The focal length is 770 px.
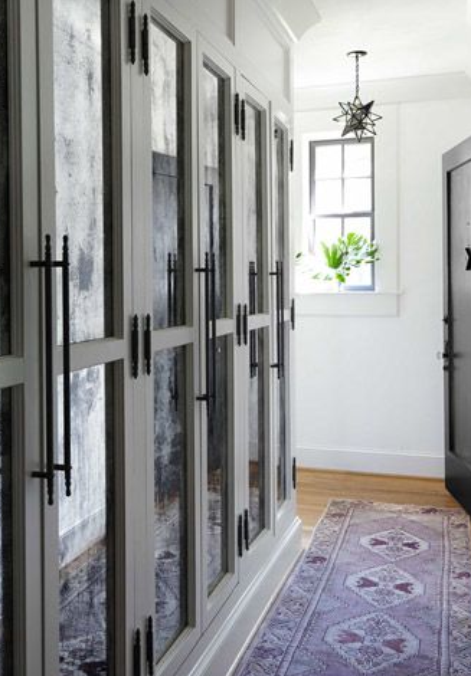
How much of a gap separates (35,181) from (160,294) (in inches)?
28.4

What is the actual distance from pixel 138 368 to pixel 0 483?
0.59 meters

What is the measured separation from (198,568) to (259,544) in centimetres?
83

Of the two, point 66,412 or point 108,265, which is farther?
point 108,265

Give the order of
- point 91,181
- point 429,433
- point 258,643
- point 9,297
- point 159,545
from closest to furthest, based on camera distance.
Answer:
1. point 9,297
2. point 91,181
3. point 159,545
4. point 258,643
5. point 429,433

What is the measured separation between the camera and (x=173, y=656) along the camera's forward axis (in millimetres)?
2139

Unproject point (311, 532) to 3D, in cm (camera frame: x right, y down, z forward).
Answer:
(41, 104, 417)

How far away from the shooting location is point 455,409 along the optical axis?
15.1 ft

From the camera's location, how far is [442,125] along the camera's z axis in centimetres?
519

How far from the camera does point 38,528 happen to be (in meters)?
1.43

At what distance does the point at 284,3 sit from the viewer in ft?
11.0

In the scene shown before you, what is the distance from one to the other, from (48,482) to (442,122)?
4489 mm

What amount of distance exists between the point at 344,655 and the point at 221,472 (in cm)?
81

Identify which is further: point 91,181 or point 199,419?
point 199,419

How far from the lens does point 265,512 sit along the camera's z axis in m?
3.26

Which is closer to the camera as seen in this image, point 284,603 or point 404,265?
point 284,603

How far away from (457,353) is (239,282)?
2179 mm

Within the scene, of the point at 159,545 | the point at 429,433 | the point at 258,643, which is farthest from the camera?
the point at 429,433

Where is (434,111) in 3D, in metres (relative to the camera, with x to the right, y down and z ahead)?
(1.35, -1.54, 5.19)

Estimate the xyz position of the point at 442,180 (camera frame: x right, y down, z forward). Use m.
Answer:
(1.28, -0.97, 4.73)

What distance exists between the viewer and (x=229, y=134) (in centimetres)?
268

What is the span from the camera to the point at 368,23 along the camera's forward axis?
404 centimetres

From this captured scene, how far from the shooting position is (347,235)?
542 centimetres
